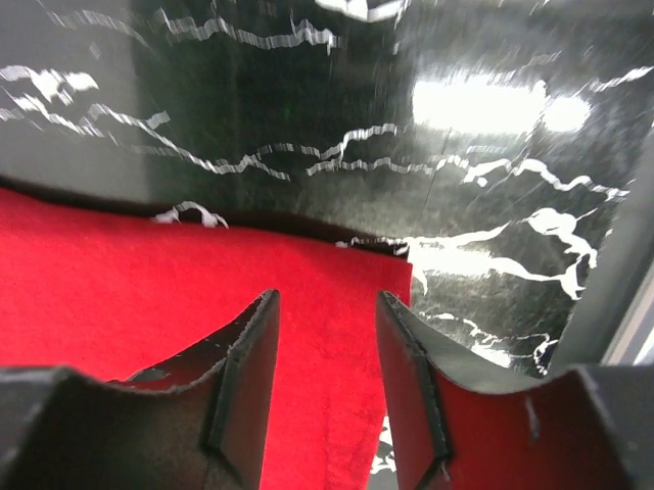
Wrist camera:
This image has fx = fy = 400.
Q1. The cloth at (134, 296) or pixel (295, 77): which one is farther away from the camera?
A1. Probably the cloth at (134, 296).

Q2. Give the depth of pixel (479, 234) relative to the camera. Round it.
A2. About 19 centimeters.

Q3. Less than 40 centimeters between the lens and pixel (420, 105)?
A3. Yes

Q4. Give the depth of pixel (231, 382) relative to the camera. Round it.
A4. About 8 centimeters from the camera.

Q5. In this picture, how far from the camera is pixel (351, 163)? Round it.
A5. The depth is 17 centimeters.

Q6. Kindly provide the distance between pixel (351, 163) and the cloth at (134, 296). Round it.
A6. 13 centimeters or so.

